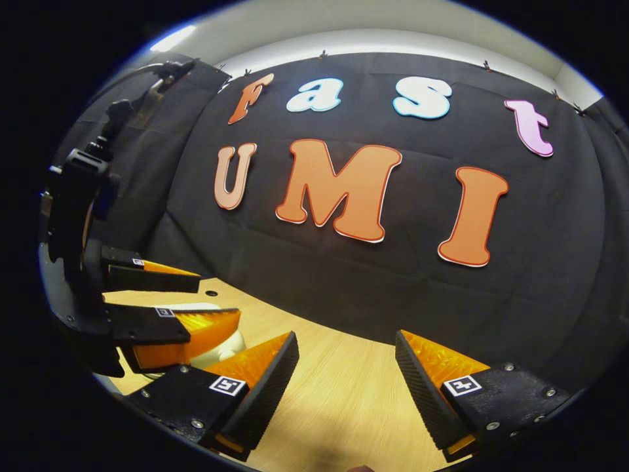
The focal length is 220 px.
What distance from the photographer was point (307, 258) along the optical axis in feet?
2.191

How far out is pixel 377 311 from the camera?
581 mm

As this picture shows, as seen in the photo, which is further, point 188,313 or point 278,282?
point 278,282

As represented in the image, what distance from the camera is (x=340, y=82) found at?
584 mm

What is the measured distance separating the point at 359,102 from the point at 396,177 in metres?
0.333

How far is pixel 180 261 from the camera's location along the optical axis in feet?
3.218

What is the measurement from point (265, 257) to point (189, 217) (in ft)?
1.849

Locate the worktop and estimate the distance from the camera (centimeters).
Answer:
(343, 400), 32.7 centimeters

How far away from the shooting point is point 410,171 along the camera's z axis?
504 millimetres

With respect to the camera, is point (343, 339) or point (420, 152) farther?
point (343, 339)

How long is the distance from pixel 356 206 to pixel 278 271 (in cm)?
37.3

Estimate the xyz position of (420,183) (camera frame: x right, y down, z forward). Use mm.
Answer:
(277, -161, 495)

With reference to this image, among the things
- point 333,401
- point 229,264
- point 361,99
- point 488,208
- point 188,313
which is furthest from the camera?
point 229,264

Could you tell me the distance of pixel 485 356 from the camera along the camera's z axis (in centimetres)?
40.7

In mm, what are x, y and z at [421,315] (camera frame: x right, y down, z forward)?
(307, 267, 518)

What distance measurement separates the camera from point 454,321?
0.470 m

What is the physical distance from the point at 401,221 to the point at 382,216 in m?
0.052

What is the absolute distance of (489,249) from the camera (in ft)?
1.374
